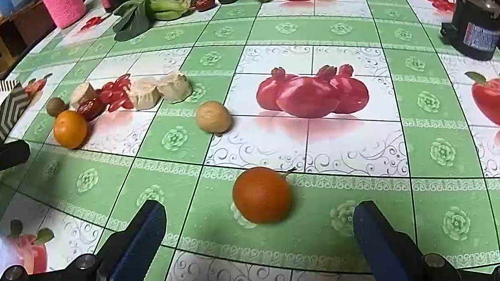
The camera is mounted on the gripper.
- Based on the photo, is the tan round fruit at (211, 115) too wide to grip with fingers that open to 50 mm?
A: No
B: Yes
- A: No
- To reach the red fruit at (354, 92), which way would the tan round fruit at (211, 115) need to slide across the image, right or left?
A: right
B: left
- A: right
